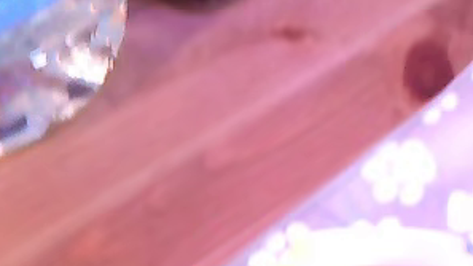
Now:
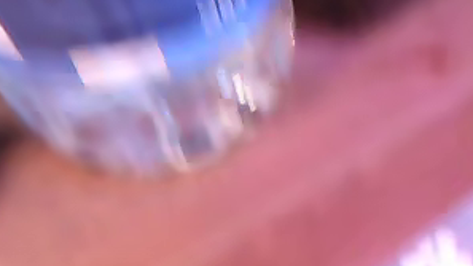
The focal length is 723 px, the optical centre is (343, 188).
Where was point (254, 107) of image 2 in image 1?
[82, 85]
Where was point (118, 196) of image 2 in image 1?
out of view
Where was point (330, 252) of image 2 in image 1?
[169, 244]
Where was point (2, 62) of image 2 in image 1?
out of view
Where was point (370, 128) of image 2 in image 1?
[219, 107]
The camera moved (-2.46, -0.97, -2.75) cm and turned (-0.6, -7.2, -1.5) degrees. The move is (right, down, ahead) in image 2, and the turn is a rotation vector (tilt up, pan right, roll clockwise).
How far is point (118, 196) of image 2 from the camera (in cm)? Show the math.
In image 1: out of view, so can't triangulate
Depth by eye ≈ 31.7 cm
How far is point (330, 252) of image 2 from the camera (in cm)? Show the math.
In image 1: (169, 244)
Lens distortion: small
With the camera's turn undone = (169, 244) rotated by (0.6, 7.2, 1.5) degrees = (262, 232)
Shift in x = 262 - 330 = -68 px
Pixels from centre = 262 - 343 = -81 px
Depth = (focal length × move right - pixels from centre × move ahead) / shift = (723 × (-2.46) - (-81) × (-2.75)) / (-68) = (-1778.58 - 222.75) / (-68) = -2001.33 / (-68) = 29.4 cm
